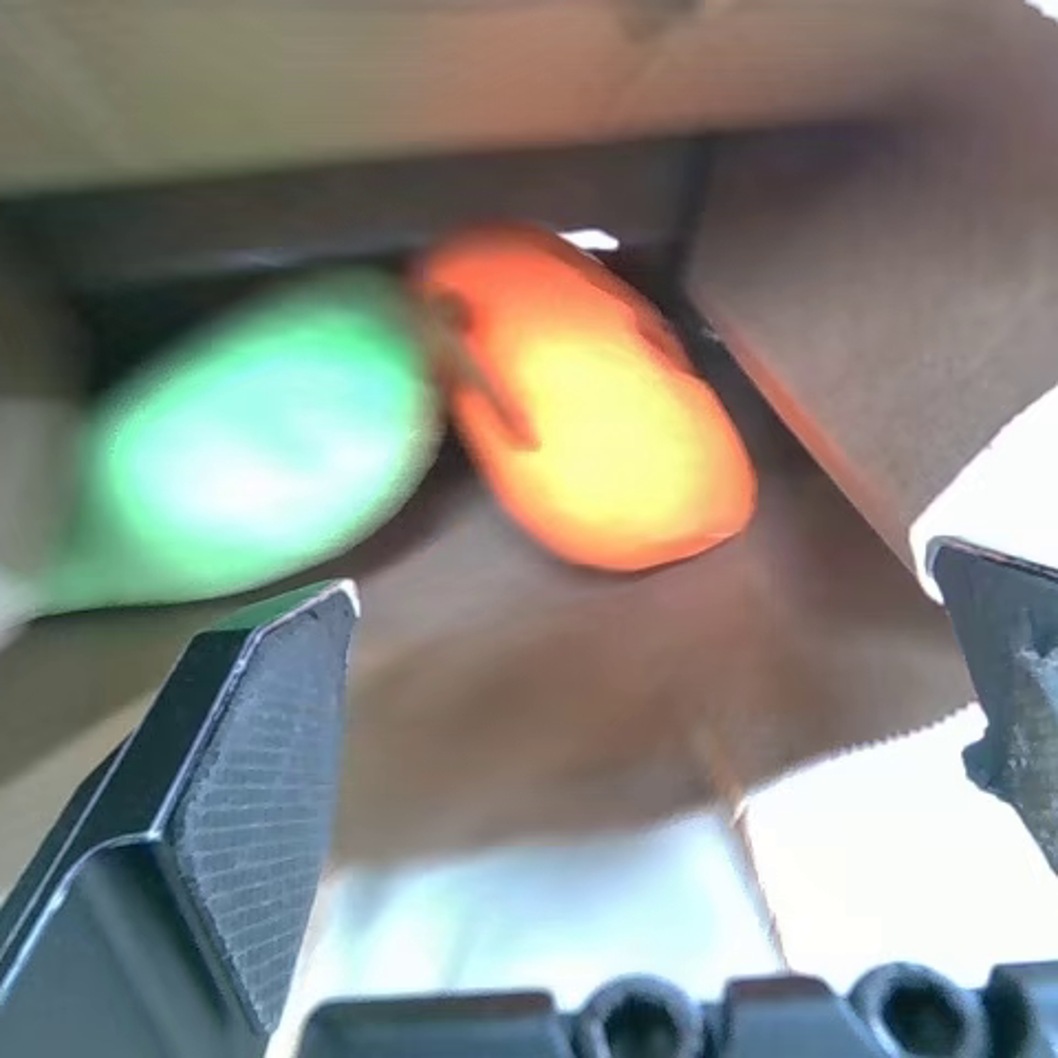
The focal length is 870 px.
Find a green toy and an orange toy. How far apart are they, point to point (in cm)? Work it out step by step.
Green toy: pixel (247, 457), depth ≈ 16.1 cm
Orange toy: pixel (591, 428), depth ≈ 16.7 cm
Difference in the image plane ≈ 6.4 cm
Depth difference = 16.7 - 16.1 = 0.6 cm
Distance = √(difference in the image plane² + depth difference²) = √(6.4² + 0.6²) = 6.4 cm
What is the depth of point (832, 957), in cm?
15.3
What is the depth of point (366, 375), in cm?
16.6
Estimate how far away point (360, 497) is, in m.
0.17
